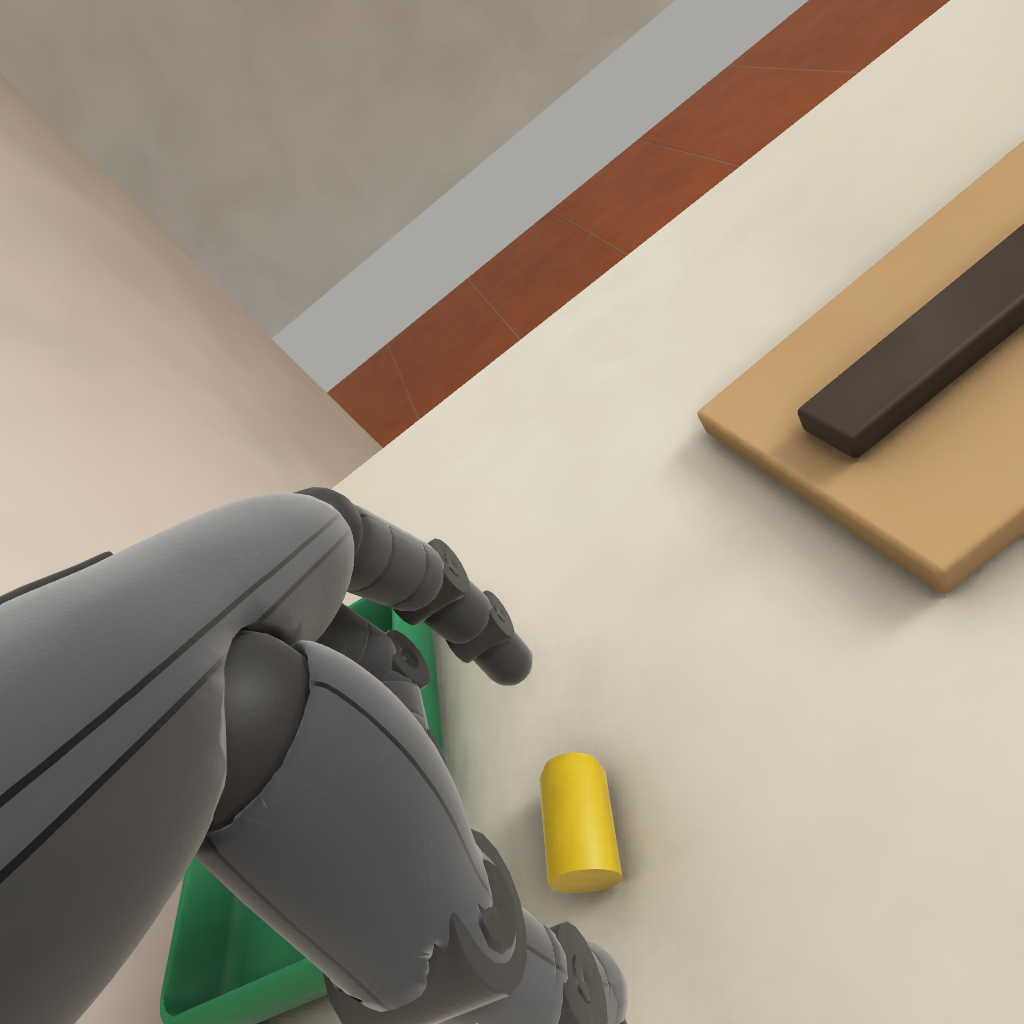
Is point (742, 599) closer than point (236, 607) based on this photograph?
No

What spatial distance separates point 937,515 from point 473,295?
2369 millimetres

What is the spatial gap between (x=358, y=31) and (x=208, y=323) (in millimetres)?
2501

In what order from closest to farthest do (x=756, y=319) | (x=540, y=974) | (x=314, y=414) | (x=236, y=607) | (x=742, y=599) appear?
(x=236, y=607) → (x=540, y=974) → (x=742, y=599) → (x=756, y=319) → (x=314, y=414)

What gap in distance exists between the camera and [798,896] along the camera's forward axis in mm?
157

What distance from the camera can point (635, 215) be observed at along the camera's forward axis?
2081mm

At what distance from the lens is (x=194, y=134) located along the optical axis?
291.9 centimetres

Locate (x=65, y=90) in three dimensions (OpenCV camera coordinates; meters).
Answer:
(-1.839, -1.736, 2.711)

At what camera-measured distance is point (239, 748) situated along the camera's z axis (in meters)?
0.08

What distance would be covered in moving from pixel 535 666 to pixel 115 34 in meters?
3.52

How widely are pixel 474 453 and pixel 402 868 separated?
10.84 inches

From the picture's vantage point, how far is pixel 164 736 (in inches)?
2.55

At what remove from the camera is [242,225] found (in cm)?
317.0

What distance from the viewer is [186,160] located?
296.3 cm

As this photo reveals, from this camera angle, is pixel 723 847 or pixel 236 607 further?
pixel 723 847

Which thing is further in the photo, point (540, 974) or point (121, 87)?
point (121, 87)

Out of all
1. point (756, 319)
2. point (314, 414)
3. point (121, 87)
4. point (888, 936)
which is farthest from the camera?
point (121, 87)

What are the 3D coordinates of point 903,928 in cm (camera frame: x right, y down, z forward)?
(8.5, 9.1, 14.4)

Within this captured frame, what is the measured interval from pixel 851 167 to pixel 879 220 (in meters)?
0.05

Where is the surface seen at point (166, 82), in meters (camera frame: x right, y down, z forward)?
(-1.465, -1.821, 2.792)

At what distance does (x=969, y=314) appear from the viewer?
0.20 meters

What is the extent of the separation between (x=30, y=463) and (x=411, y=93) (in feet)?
10.40

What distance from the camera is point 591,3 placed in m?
3.09
